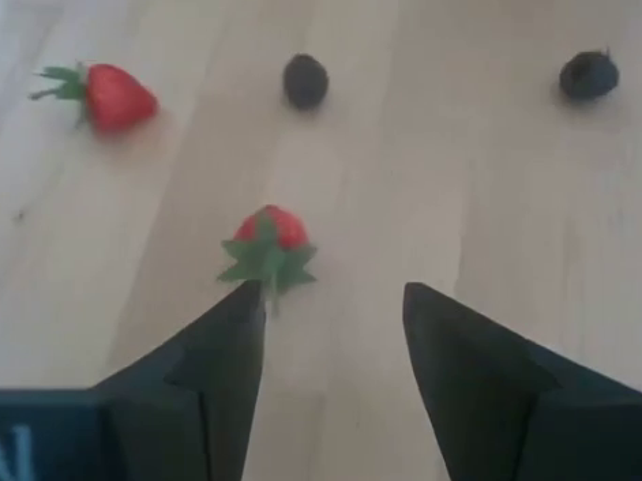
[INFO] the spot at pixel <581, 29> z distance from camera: 251 mm
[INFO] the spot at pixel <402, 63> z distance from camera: 239 mm
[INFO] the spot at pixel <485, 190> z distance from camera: 216 mm
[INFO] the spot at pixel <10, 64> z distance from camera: 230 mm
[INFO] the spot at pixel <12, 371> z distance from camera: 178 mm
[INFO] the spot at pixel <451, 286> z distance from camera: 199 mm
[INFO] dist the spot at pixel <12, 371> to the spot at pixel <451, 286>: 192 mm
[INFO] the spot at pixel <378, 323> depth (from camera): 192 mm
